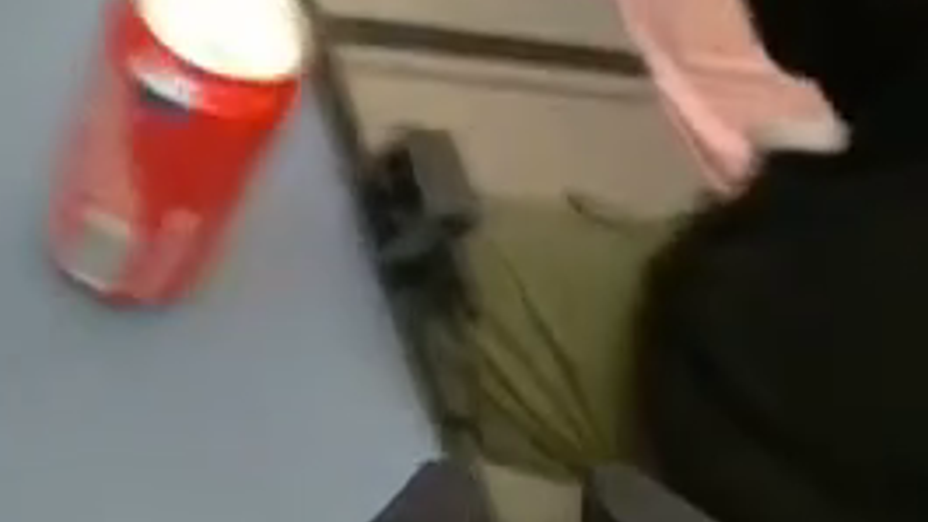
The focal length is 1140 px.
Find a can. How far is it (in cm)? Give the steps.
Location: (208, 33)
Opposite edges: (83, 98), (260, 154)
Apparent size = √((260 − 83)² + (154 − 98)²) = 186 px
Actual size ≈ 6.2 cm
Depth = focal length × actual size / apparent size = 1140 × 6.2 / 186 = 38.0 cm
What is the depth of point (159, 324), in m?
0.44
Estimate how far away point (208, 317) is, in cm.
45.1
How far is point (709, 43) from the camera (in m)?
2.51
